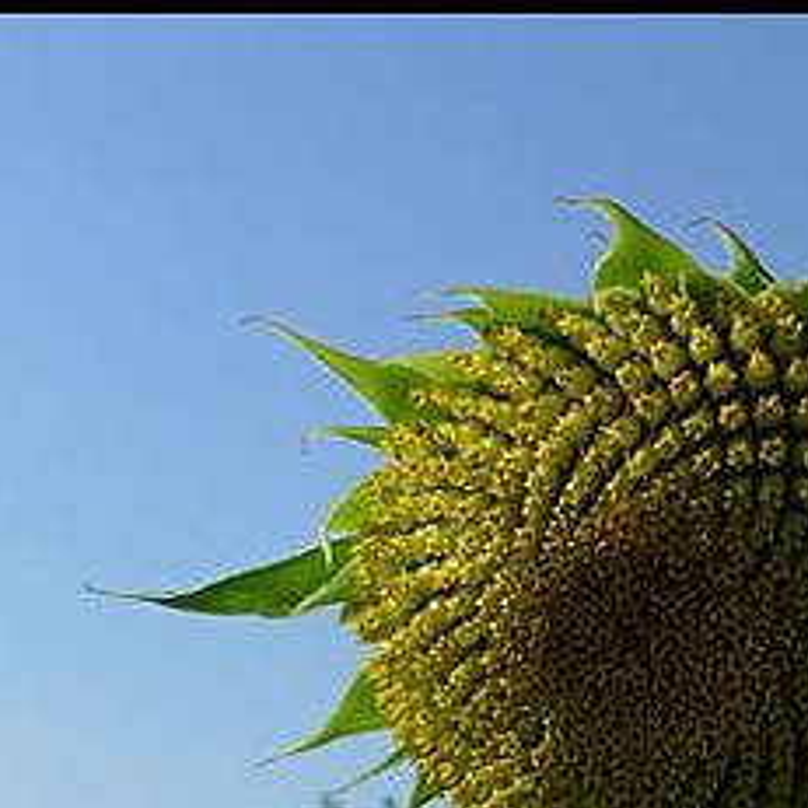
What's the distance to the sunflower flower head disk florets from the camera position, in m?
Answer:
0.65 metres.
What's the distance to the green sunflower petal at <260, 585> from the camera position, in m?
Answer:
0.69 metres.
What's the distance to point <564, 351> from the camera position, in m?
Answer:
0.66 metres.
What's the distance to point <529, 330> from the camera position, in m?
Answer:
0.67 metres.
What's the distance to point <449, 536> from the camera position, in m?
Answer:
0.66 metres.
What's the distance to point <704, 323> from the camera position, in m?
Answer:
0.66 metres.
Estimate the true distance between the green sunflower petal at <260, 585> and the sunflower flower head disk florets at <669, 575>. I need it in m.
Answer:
0.10 metres.
